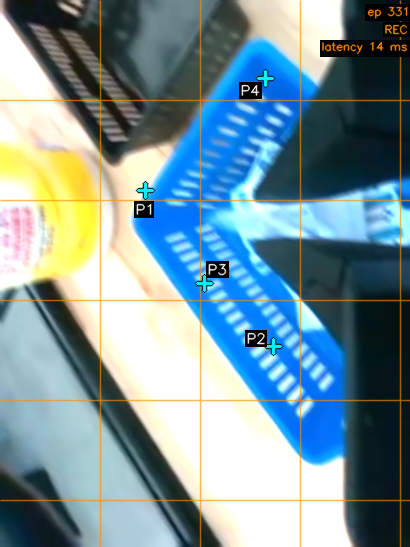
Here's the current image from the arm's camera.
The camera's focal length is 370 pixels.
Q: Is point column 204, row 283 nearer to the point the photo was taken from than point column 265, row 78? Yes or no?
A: no
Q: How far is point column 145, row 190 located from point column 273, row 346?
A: 15.3 cm
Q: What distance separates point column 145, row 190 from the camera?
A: 27.9 cm
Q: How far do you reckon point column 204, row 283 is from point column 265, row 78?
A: 10.8 cm
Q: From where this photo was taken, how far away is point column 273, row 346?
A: 20.2 cm
